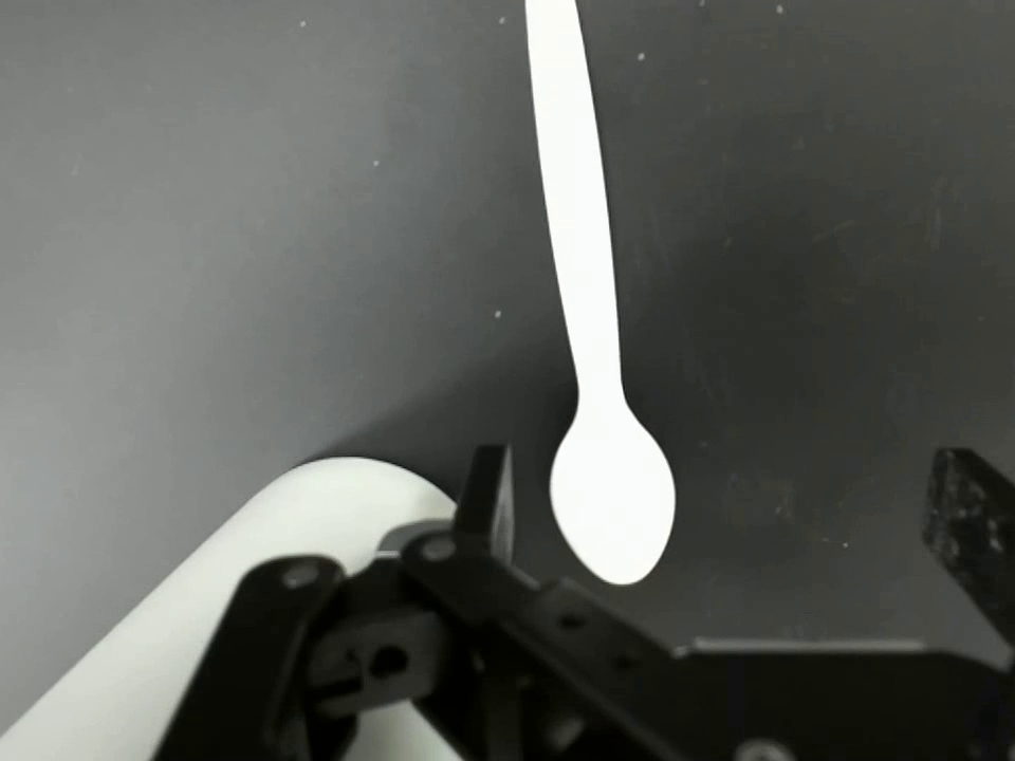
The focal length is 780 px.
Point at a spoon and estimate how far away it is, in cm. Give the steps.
Position in the image: (590, 285)
Edge pixels: (530, 83), (631, 584)
Size in the image = √((631 − 530)² + (584 − 83)²) = 511 px
Physical size ≈ 12.9 cm
Depth = focal length × physical size ÷ size in the image = 780 × 12.9 ÷ 511 = 19.7 cm
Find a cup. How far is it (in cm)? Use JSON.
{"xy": [151, 655], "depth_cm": 13.3}
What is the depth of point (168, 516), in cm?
21.4
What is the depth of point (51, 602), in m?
0.228
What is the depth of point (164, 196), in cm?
18.1
